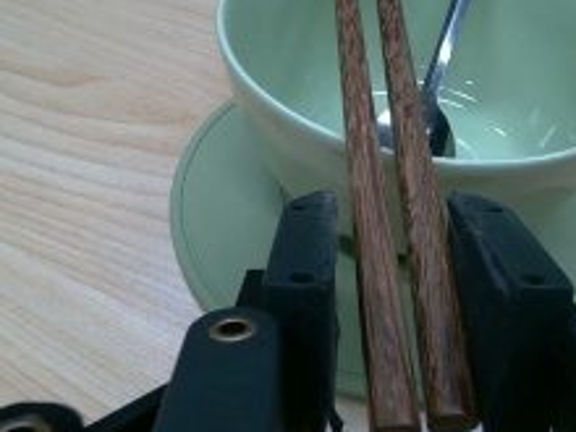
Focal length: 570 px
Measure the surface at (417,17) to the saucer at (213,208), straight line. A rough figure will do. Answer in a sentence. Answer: I get 10 centimetres.
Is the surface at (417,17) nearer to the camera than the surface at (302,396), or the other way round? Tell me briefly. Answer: The surface at (302,396), I think.
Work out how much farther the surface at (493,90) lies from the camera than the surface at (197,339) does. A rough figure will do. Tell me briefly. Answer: Something like 14 centimetres.
